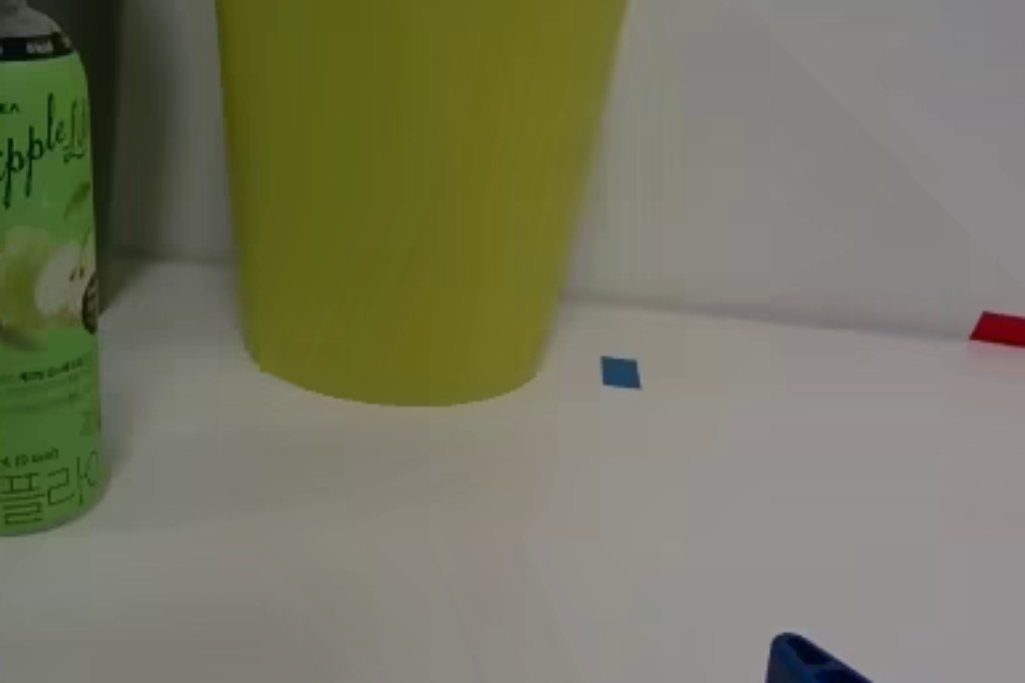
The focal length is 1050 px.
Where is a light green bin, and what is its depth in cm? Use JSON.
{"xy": [412, 110], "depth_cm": 42.2}
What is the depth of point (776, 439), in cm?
48.3
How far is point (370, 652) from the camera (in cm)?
32.4
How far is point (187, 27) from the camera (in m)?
0.592
